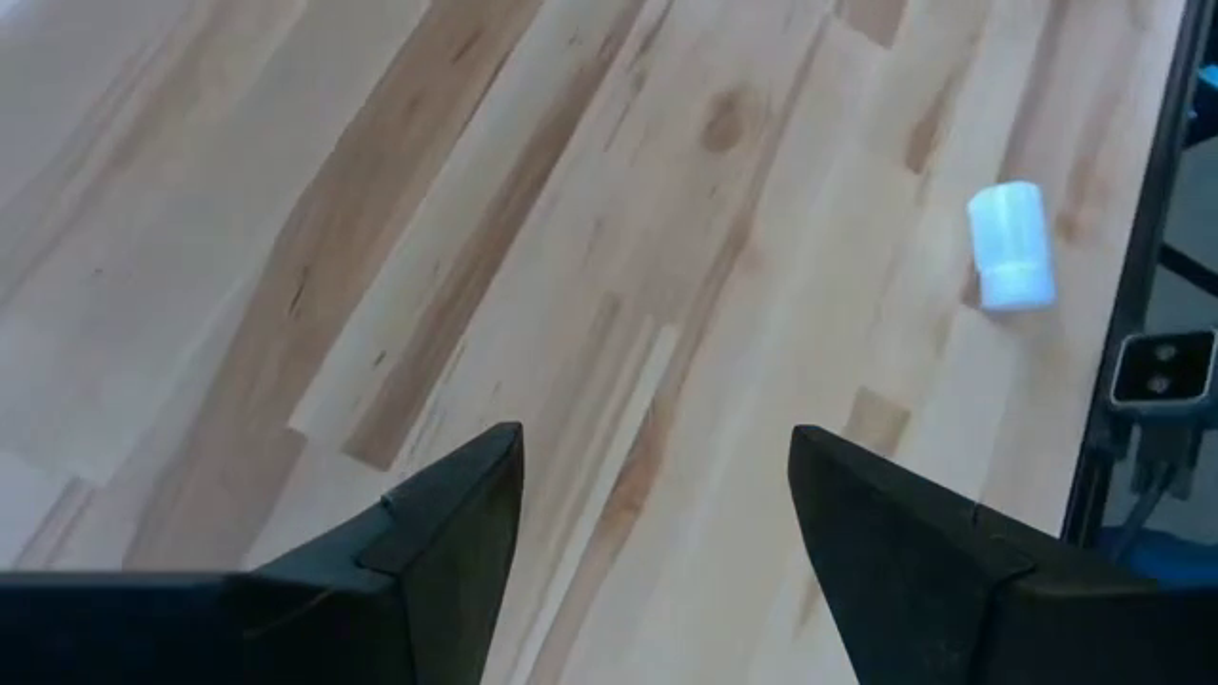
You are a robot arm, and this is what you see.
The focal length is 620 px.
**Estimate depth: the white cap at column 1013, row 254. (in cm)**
Maybe 31.3 centimeters.

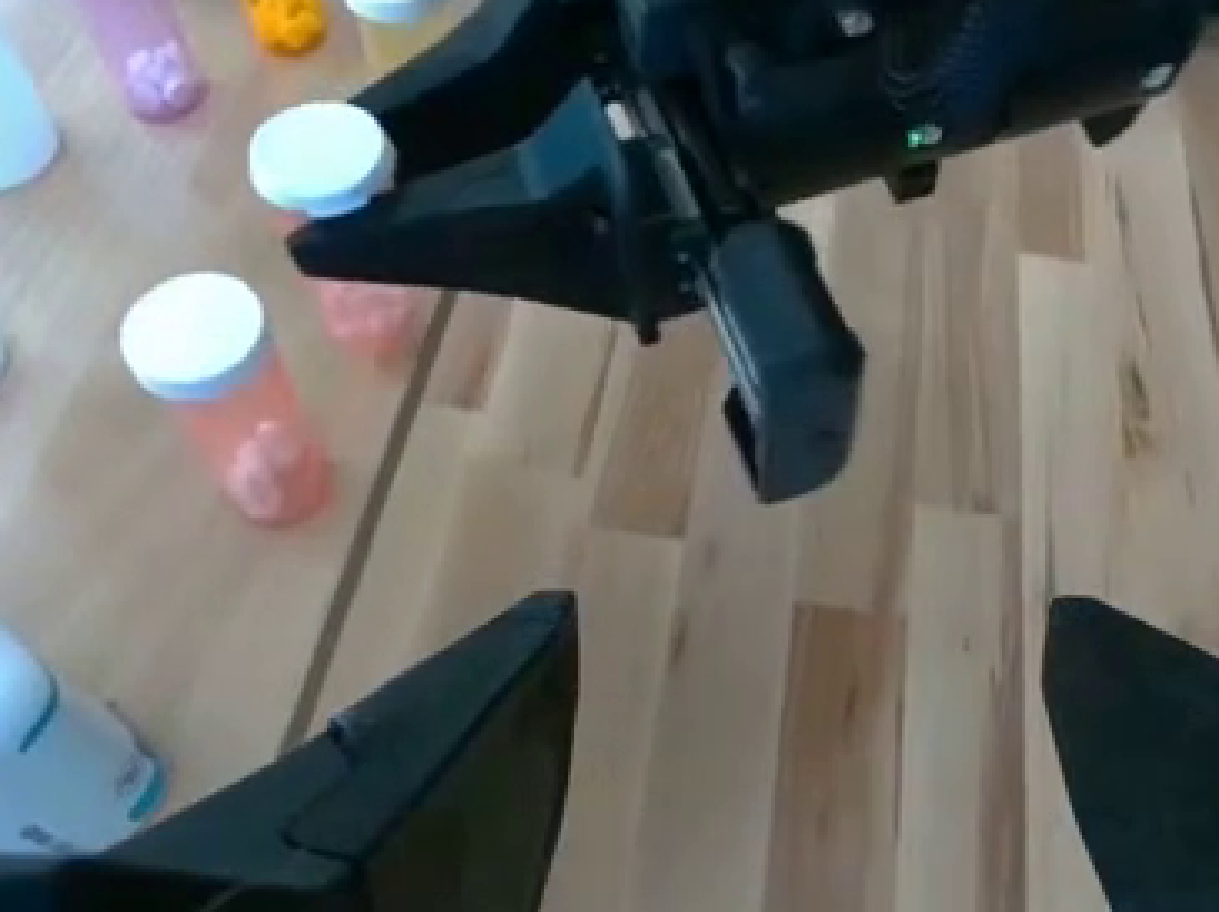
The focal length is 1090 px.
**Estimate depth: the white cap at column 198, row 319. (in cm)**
Maybe 20.6 centimeters.

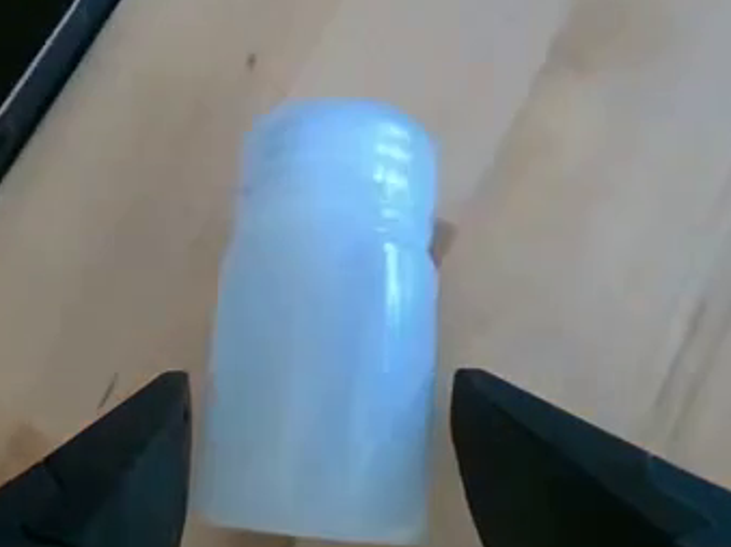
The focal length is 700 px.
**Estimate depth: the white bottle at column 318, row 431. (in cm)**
Maybe 9.4 centimeters.

